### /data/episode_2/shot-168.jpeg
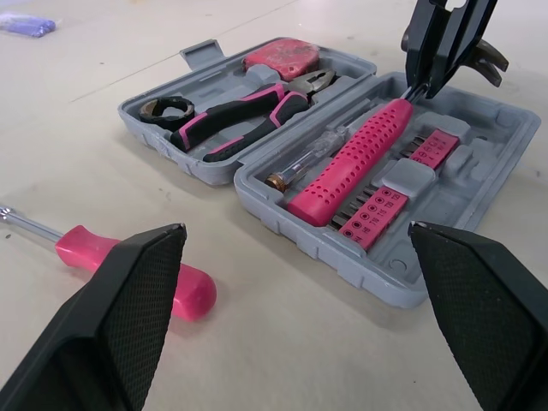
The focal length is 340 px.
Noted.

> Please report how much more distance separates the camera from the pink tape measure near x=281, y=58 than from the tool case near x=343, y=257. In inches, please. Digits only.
6
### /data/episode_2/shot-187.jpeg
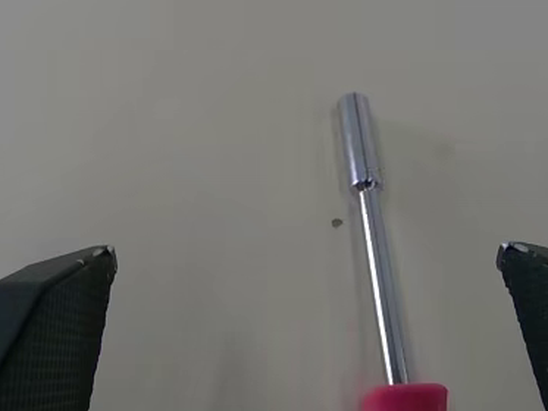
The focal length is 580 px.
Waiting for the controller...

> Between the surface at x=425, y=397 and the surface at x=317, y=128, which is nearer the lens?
surface at x=425, y=397
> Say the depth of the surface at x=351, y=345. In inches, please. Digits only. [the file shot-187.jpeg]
5
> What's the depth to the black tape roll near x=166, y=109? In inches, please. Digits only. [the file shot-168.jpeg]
11
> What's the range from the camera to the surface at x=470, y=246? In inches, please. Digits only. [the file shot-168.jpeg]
3
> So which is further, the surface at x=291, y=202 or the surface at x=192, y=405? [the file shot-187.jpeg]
surface at x=291, y=202
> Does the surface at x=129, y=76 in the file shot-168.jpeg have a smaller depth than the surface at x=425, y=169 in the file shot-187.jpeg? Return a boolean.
false
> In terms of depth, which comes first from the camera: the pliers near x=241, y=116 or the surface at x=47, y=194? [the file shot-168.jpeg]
surface at x=47, y=194
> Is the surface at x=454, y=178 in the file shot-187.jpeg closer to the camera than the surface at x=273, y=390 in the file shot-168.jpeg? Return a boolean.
false
